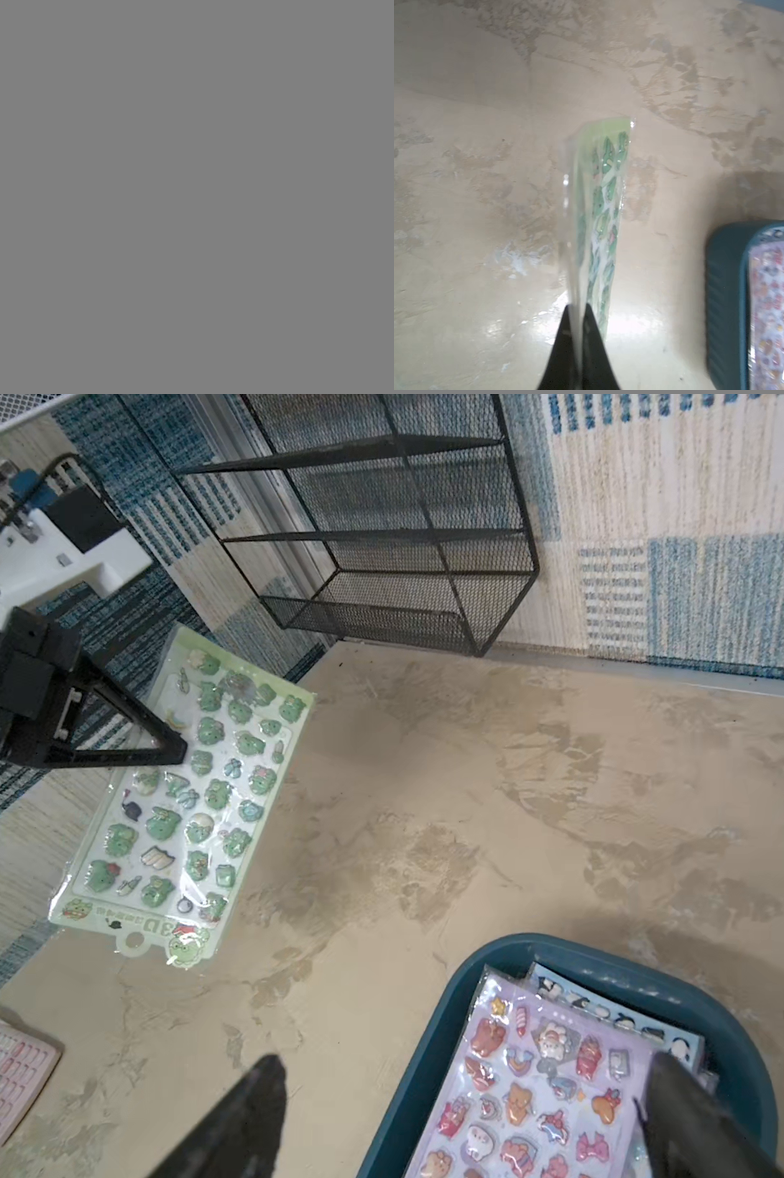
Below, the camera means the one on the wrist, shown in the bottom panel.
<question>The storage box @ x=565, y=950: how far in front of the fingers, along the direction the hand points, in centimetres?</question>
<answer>~15.5 cm</answer>
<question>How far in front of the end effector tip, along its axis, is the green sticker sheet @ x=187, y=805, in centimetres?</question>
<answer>~23.2 cm</answer>
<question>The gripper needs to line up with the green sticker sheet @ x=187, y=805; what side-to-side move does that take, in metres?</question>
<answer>left: 0.190 m</answer>
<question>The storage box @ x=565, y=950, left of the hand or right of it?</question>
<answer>right</answer>
